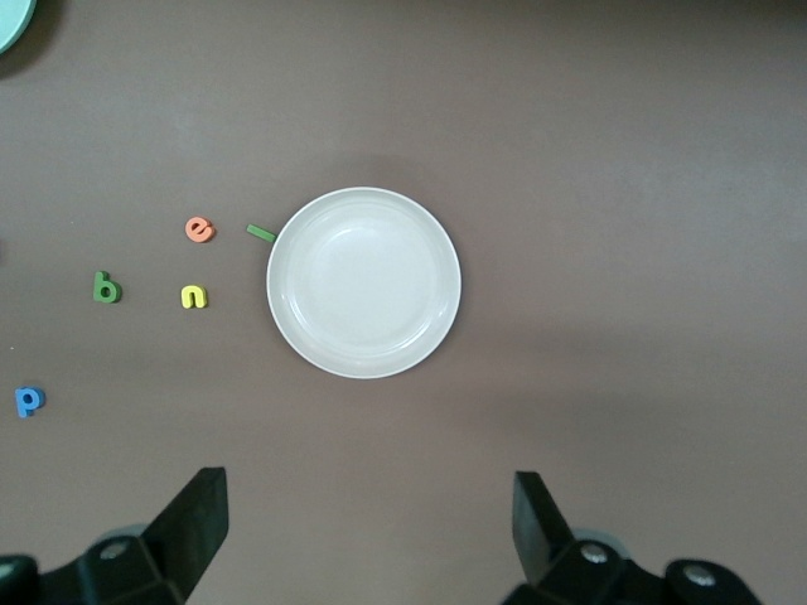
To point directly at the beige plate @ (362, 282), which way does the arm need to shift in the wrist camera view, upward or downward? Up.
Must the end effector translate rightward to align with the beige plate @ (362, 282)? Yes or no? No.
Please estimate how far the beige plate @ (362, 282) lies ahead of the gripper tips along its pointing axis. 36.3 cm.
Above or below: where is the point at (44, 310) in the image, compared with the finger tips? Above.
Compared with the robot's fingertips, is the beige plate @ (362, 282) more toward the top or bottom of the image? Top.
